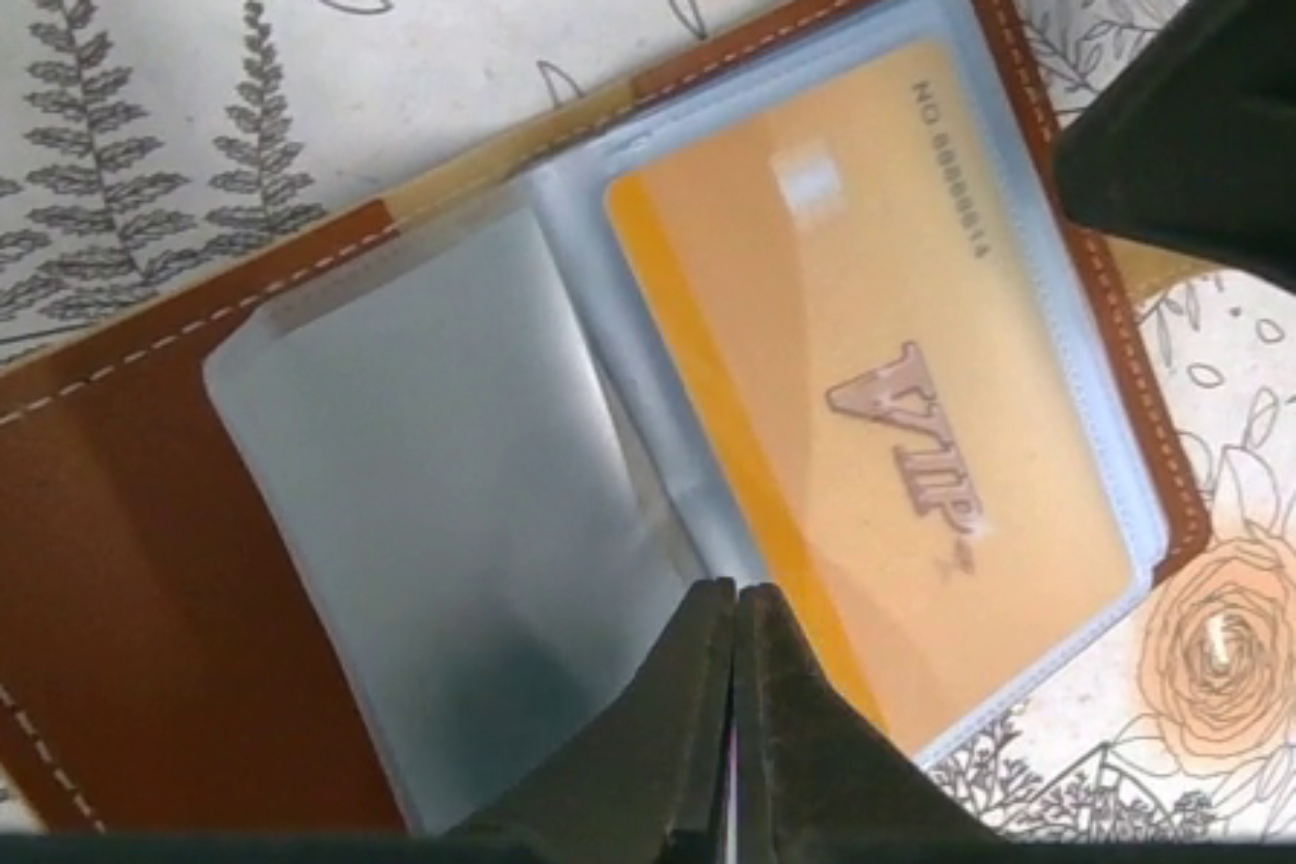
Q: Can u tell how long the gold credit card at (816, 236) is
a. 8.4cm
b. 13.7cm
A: a
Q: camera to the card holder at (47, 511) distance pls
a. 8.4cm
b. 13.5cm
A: b
